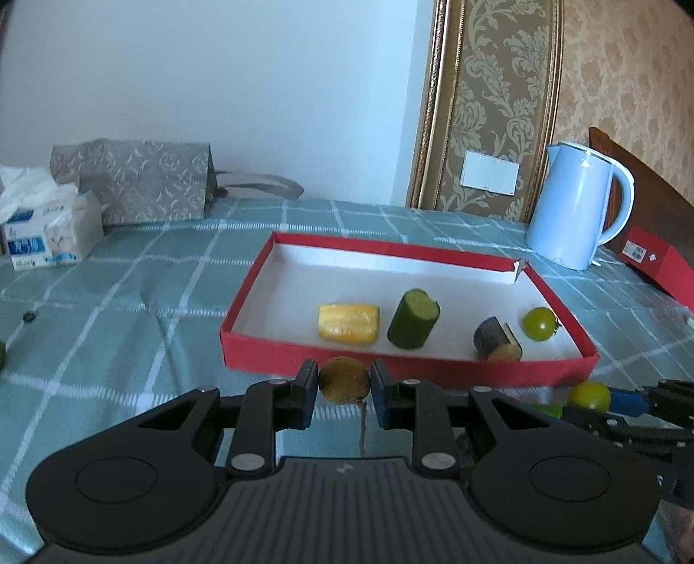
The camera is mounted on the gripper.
Q1. please estimate depth for point [554, 258]
Measure in cm. A rough figure will do. Use a full sentence.
A1. From the viewpoint of this photo, point [554, 258] is 52 cm away.

Q2. Q: distance between point [121, 321] and point [544, 69] in cm? A rough figure will do. Use a full sentence.
A2. Measured point to point, point [121, 321] and point [544, 69] are 102 cm apart.

Q3. From the viewpoint of this shot, is point [283, 450] under 7 cm away?
A3. no

Q4. Give an estimate of the distance between point [263, 107] and point [283, 450]. Measure in cm. A rough figure will do. Use a full sentence.
A4. From point [263, 107] to point [283, 450] it is 71 cm.

Q5. Is it point [544, 69] or point [539, 321] that's closer to the camera? Use a full sentence.
A5. From the camera's viewpoint, the closer of point [544, 69] and point [539, 321] is point [539, 321].

Q6. Point [263, 107] is how far from the camera in cm? A rough figure will do. Use a full sentence.
A6. In this image, the depth of point [263, 107] is roughly 65 cm.

Q7. Can you tell how much farther the camera is from point [193, 108] than from point [121, 321] in cm? A rough figure will do. Use a full sentence.
A7. How much farther point [193, 108] is than point [121, 321] from the camera: 37 cm.

Q8. Distance between point [539, 321] and point [554, 258] please
Measure in cm. A rough figure will do. Use a full sentence.
A8. The Euclidean distance from point [539, 321] to point [554, 258] measures 33 cm.

